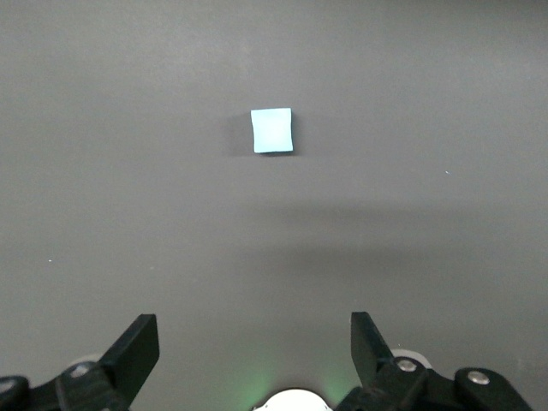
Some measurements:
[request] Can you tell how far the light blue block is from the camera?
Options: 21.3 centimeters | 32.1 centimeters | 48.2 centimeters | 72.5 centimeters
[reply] 48.2 centimeters
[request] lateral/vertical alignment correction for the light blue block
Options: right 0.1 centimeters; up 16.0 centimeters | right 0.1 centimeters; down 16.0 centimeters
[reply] right 0.1 centimeters; up 16.0 centimeters
